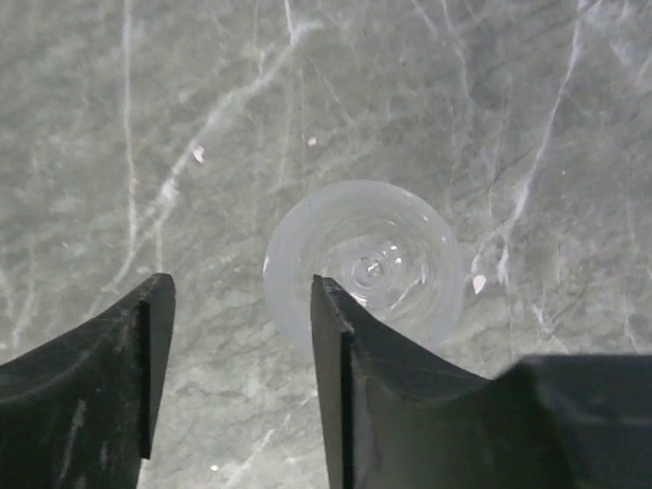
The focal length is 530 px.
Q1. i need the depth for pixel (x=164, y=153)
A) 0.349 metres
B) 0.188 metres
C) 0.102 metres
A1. A) 0.349 metres

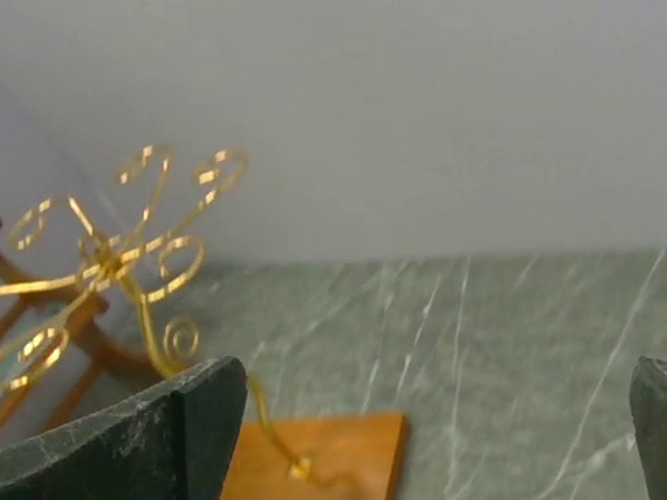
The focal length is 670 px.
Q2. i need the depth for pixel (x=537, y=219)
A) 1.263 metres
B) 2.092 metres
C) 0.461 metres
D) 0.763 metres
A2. D) 0.763 metres

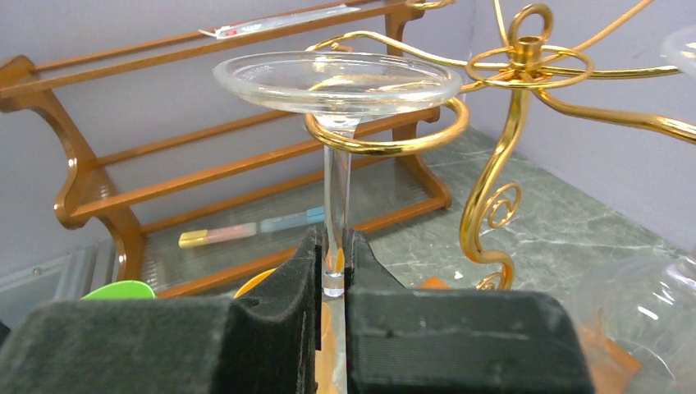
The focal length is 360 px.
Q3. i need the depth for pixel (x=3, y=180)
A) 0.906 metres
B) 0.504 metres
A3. B) 0.504 metres

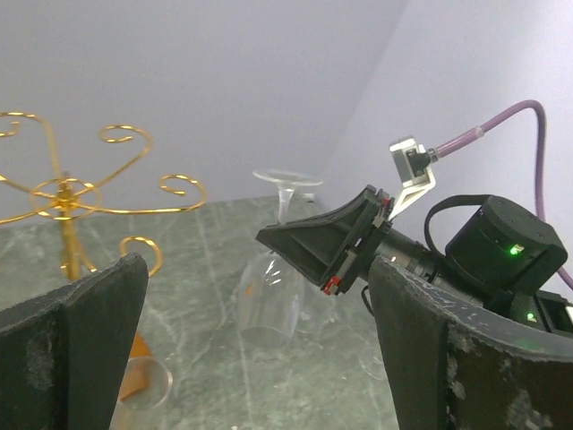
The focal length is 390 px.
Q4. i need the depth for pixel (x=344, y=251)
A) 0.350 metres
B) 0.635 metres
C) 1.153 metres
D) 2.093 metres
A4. A) 0.350 metres

